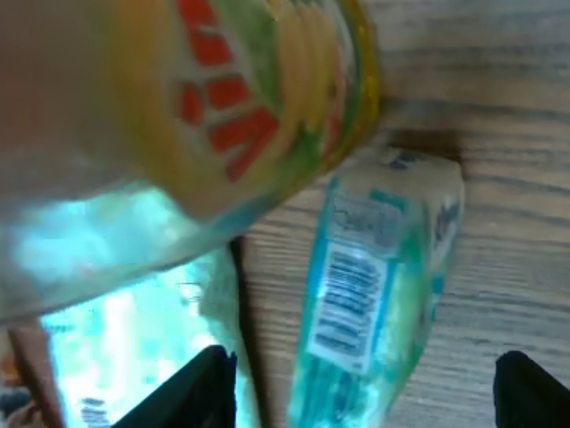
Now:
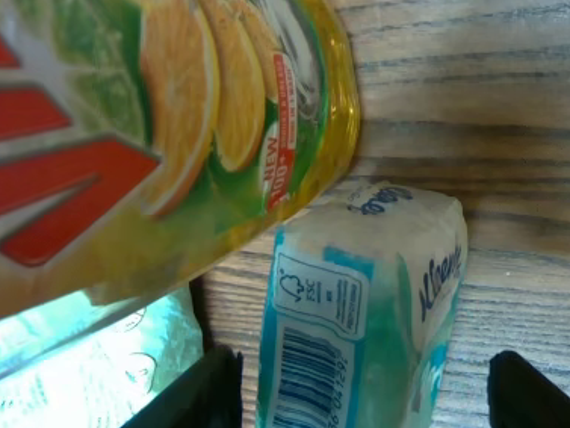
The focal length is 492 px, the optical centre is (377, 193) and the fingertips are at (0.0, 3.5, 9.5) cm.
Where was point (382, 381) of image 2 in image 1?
[406, 290]
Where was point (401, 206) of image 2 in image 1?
[418, 165]
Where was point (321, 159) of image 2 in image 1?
[354, 128]
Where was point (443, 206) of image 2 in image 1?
[449, 167]
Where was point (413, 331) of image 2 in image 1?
[429, 256]
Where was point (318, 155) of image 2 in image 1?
[353, 124]
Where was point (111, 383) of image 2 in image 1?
[163, 310]
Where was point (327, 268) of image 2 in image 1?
[371, 204]
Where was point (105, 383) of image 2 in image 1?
[157, 310]
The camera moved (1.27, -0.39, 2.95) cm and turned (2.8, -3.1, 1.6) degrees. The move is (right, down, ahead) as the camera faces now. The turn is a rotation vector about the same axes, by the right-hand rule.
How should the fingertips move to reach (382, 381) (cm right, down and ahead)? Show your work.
Match in image 1: (406, 290)
Lens distortion: small
Without the rotation = (406, 290) rotated by (-2.8, 3.1, -1.6) degrees = (436, 315)
Parallax in y = 315 - 381 = -66 px
Pixels from centre = 315 - 193 = 122 px
Depth = (focal length * move down - pixels from centre * move ahead) / parallax = (492 * (-0.39) - 122 * 2.95) / (-66) = (-191.88 - 359.9) / (-66) = -551.78 / (-66) = 8.4 cm
Right of the camera = (x - centre x) * depth / focal length = (382 - 377) * 8.4 / 492 = 0.1 cm
Down from the camera = (y - centre y) * depth / focal length = (381 - 193) * 8.4 / 492 = 3.2 cm
From the fingertips = (right, down, depth) - fingertips = (0.1, 3.2, 8.4) - (0.0, 3.5, 9.5) = (0.1, -0.3, -1.1) cm
Between the fingers? yes
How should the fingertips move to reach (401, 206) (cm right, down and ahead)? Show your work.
Match in image 1: (418, 165)
Lens distortion: small
Without the rotation = (418, 165) rotated by (-2.8, 3.1, -1.6) degrees = (444, 187)
Parallax in x = 444 - 401 = 43 px
Pixels from centre = 444 - 377 = 67 px
Depth = (focal length * move right - pixels from centre * move ahead) / parallax = (492 * 1.27 - 67 * 2.95) / 43 = (624.84 - 197.65) / 43 = 427.19 / 43 = 9.9 cm
Right of the camera = (x - centre x) * depth / focal length = (401 - 377) * 9.9 / 492 = 0.5 cm
Down from the camera = (y - centre y) * depth / focal length = (206 - 193) * 9.9 / 492 = 0.3 cm
From the fingertips = (right, down, depth) - fingertips = (0.5, 0.3, 9.9) - (0.0, 3.5, 9.5) = (0.5, -3.2, 0.4) cm
Between the fingers? no
